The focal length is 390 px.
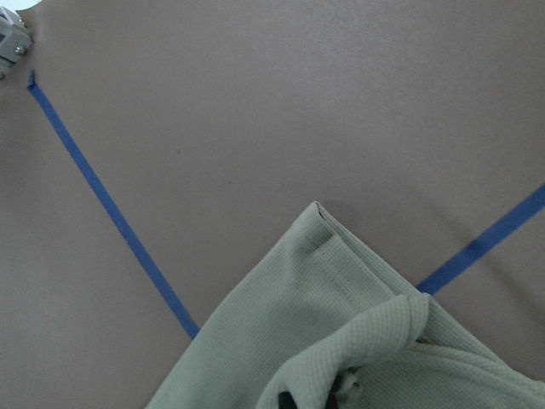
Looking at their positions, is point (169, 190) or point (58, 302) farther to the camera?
point (58, 302)

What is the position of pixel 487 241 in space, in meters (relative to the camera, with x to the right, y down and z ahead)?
(0.125, 0.022, 0.229)

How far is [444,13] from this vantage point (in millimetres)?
252

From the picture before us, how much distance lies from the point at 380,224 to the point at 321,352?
9.1cm

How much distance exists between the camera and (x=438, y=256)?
0.236 metres

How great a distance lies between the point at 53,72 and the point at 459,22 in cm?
33.6

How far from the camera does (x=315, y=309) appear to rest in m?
0.253

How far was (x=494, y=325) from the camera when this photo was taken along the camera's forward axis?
0.730 feet

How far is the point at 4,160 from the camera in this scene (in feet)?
1.198

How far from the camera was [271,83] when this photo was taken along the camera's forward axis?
0.941 ft

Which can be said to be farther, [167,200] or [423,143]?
[167,200]

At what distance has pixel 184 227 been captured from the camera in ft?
0.971

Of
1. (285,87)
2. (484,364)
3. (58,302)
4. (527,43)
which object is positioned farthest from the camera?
(58,302)

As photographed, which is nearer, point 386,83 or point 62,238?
point 386,83

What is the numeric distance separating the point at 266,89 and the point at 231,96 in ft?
0.092

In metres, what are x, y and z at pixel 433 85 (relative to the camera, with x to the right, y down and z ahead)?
(0.101, -0.074, 0.249)

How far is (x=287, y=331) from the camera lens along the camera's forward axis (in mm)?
258

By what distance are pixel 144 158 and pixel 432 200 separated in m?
0.216

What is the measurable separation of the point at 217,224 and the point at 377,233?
0.113m

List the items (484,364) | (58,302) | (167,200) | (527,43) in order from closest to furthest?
(484,364)
(527,43)
(167,200)
(58,302)

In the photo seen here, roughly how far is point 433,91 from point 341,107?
0.191 ft

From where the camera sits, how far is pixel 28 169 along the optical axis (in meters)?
0.354

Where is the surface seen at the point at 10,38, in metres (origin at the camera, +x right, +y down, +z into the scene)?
(-0.231, -0.145, 0.344)
